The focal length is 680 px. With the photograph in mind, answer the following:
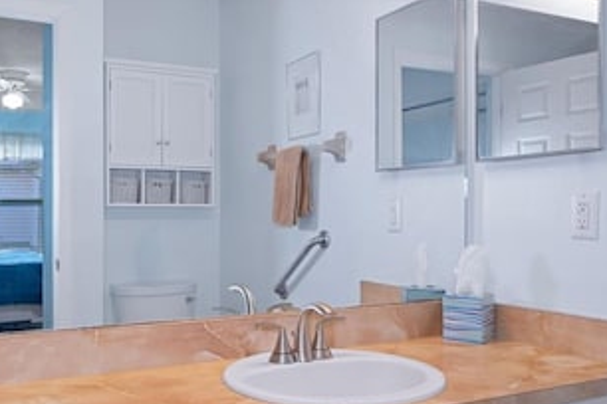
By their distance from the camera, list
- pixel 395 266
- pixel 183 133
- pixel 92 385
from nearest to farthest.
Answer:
pixel 92 385 → pixel 183 133 → pixel 395 266

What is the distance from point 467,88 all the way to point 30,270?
4.42 ft

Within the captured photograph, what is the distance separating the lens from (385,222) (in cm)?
194

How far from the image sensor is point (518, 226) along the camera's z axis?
1913mm

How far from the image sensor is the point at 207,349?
1.59m

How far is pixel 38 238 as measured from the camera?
1419 mm

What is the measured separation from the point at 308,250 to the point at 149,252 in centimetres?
43

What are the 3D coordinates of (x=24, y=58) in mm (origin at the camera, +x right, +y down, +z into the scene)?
(-577, -296, 1398)

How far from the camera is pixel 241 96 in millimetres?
1678

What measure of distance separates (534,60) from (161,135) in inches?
39.5

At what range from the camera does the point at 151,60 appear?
157 centimetres

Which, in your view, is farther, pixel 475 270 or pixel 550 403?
pixel 475 270

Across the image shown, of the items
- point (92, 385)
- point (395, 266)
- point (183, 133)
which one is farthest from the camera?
point (395, 266)

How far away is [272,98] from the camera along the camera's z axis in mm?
1732

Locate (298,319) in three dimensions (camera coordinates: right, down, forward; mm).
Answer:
(-14, 288, 1653)

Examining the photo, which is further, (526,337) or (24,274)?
(526,337)

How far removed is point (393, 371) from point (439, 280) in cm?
52

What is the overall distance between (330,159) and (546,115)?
0.57 meters

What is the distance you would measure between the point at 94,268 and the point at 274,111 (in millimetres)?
595

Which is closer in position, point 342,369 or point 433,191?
point 342,369

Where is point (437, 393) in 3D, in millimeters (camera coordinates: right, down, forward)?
(255, 368, 1310)

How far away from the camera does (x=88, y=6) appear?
58.6 inches

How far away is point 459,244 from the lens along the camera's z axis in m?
2.04
